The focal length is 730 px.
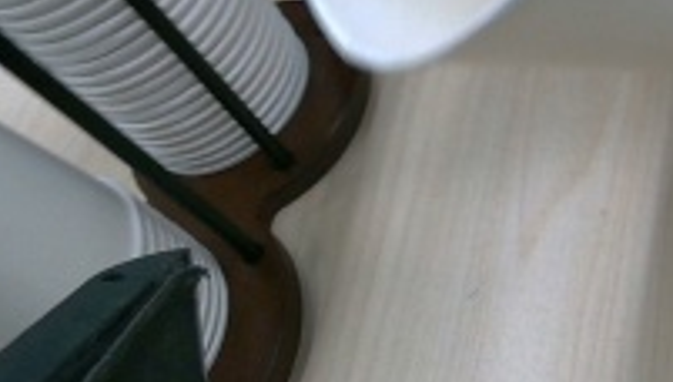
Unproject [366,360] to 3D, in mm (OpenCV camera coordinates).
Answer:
(10, 52, 222)

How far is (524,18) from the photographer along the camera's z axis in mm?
117

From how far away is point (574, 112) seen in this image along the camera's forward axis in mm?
233

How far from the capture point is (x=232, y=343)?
0.235 m

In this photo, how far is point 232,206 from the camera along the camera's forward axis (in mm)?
267

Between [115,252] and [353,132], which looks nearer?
[115,252]

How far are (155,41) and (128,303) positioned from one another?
0.165m

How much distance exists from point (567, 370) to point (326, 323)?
0.081 meters

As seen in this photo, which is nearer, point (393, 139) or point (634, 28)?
point (634, 28)

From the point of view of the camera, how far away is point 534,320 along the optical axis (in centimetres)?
20.3

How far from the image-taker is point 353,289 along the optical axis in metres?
0.238

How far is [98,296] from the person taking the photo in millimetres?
86

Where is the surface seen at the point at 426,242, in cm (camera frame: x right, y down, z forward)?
(3.0, 1.7, 23.4)

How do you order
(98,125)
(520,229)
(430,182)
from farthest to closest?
(430,182), (520,229), (98,125)

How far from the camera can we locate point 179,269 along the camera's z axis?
0.092 meters

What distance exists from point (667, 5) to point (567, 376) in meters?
0.105

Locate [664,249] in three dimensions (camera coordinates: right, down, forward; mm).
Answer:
(93, 16, 195)

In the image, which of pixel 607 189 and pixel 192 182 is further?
pixel 192 182

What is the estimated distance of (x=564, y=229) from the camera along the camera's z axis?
0.699 ft

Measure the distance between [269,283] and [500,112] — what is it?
3.82 inches

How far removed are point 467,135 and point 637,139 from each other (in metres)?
0.058

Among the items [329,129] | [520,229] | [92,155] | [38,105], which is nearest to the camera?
[520,229]

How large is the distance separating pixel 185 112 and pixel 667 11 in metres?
0.168
